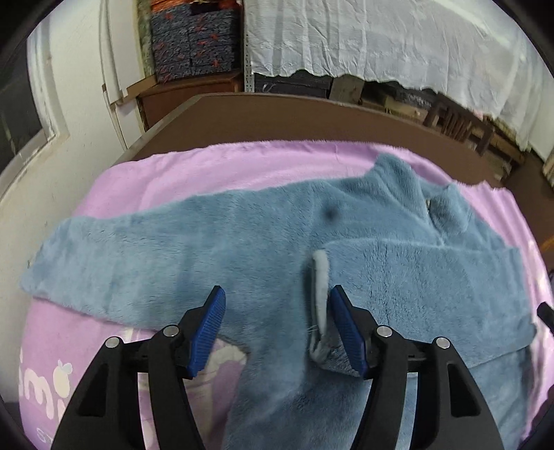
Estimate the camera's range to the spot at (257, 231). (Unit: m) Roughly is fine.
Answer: About 0.16 m.
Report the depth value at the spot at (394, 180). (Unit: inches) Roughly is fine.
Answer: 8 in, roughly.
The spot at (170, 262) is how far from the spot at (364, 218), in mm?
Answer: Best guess: 159 mm.
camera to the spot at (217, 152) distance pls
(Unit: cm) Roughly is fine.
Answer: Roughly 25 cm.
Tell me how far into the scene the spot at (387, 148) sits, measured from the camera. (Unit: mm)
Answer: I'd say 249 mm.
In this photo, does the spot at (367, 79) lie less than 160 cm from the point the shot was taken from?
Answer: yes
